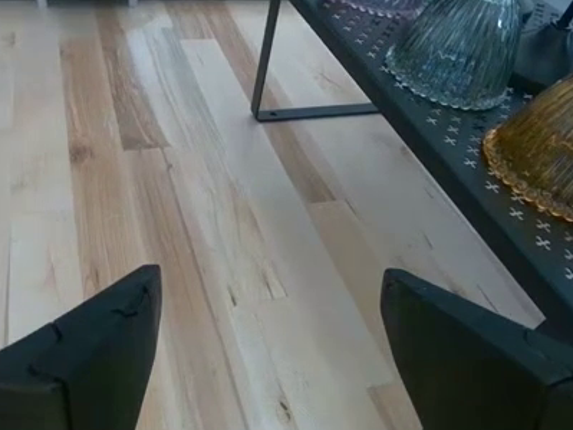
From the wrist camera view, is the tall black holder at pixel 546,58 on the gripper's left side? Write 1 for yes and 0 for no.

0

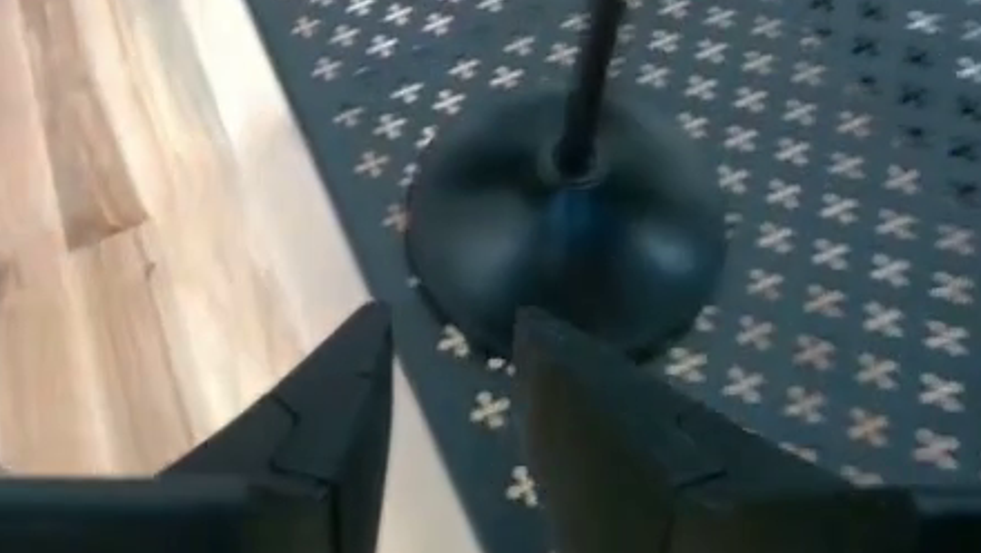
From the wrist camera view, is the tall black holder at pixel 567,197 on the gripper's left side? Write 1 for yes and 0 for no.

0

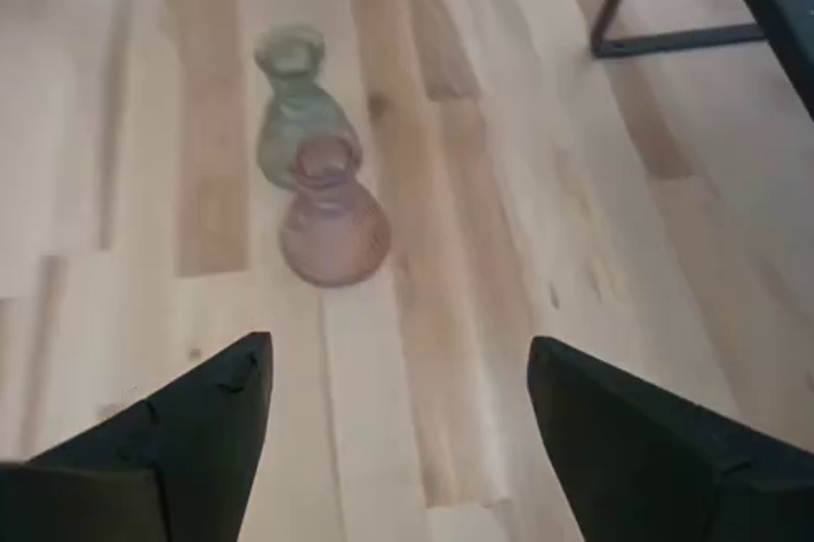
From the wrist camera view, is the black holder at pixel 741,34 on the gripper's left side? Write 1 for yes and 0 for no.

0

